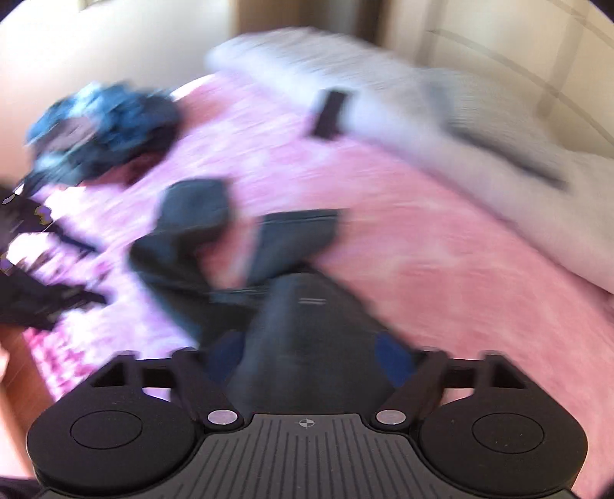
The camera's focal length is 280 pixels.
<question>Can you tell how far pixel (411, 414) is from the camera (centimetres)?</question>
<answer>5.6 cm.</answer>
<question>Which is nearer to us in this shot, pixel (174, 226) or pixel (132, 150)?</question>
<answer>Pixel (174, 226).</answer>
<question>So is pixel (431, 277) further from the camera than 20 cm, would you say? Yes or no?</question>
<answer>Yes.</answer>
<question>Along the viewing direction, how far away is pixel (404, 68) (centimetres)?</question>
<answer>67.8 cm.</answer>
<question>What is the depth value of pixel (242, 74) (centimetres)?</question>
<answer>74.9 cm.</answer>
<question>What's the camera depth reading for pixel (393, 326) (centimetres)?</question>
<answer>36.8 cm.</answer>
